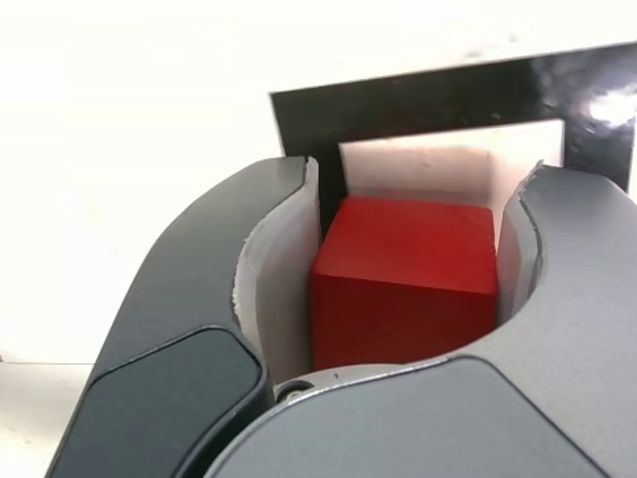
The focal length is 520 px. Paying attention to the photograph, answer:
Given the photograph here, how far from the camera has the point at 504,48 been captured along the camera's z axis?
12.8 cm

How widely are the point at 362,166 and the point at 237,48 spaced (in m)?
0.049

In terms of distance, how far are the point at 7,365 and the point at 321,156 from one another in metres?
0.193

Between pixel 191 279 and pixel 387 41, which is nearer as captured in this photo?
pixel 191 279

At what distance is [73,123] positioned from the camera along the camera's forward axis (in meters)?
0.162

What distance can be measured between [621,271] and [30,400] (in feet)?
0.892

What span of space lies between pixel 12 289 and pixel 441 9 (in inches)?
7.73

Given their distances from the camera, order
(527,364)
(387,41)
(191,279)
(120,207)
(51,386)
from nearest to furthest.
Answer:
(527,364) < (191,279) < (387,41) < (120,207) < (51,386)

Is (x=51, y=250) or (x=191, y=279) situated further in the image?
(x=51, y=250)

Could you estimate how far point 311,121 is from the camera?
0.486 feet

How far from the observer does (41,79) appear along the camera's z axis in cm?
15.6

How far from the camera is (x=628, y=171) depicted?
14.1cm

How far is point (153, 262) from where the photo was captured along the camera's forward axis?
0.089m

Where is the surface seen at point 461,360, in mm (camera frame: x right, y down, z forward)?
(17, 15, 63)

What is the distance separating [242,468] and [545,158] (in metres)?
0.122

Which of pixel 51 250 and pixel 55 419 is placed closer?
pixel 51 250

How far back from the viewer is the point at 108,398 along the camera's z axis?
2.68 inches

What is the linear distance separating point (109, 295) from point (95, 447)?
0.152m

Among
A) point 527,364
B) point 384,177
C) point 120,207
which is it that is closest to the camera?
point 527,364

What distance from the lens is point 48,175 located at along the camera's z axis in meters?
0.176

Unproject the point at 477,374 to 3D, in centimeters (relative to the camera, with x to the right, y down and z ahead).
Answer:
(1.9, 1.6, 6.1)

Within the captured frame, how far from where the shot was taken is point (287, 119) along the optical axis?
0.149 m

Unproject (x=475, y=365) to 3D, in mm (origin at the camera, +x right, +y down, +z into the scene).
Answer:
(19, 15, 62)
